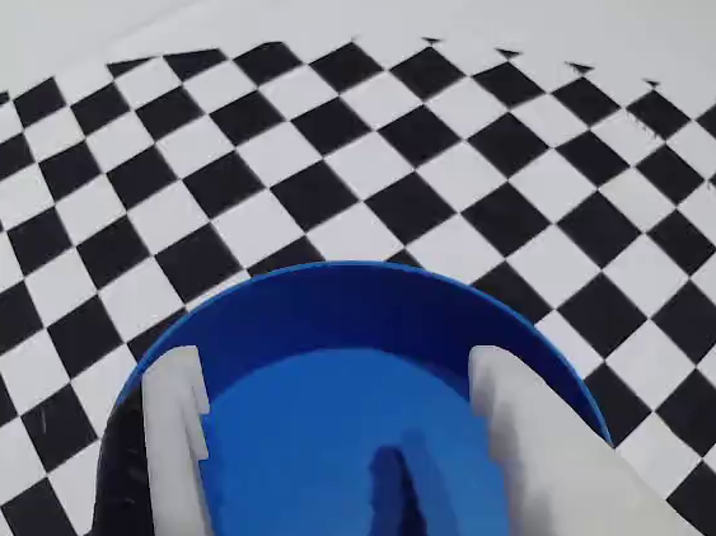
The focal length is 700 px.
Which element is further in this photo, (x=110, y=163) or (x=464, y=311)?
(x=110, y=163)

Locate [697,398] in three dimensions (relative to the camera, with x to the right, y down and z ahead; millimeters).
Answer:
(92, 36, 168)

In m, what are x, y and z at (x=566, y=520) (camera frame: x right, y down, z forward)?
(0.023, 0.029, 0.072)

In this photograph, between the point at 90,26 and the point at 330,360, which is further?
the point at 90,26

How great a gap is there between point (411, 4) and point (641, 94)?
0.095m

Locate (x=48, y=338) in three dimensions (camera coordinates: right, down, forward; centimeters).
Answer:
(-9.0, 2.1, 18.0)

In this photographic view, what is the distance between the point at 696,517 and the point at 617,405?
39mm

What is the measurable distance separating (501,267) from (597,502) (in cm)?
12.2

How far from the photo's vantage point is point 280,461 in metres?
0.163

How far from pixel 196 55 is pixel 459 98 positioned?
9.8 cm

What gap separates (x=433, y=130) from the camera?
0.219 meters

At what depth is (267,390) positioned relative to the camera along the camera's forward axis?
6.80 inches

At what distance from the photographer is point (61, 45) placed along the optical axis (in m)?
0.248

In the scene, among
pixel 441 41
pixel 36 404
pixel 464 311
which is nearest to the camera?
pixel 464 311

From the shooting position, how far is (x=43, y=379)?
0.173m

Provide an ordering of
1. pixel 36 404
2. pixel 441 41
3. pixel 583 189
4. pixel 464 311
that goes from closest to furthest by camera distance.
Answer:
pixel 464 311, pixel 36 404, pixel 583 189, pixel 441 41

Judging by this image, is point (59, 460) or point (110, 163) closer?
point (59, 460)

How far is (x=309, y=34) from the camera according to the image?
9.65 inches

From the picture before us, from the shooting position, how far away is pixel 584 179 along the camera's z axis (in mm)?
208

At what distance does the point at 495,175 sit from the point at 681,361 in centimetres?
8.0

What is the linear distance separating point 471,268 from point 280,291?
0.208ft

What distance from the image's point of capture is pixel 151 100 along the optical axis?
0.229m

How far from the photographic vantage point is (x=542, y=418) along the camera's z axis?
0.300 feet
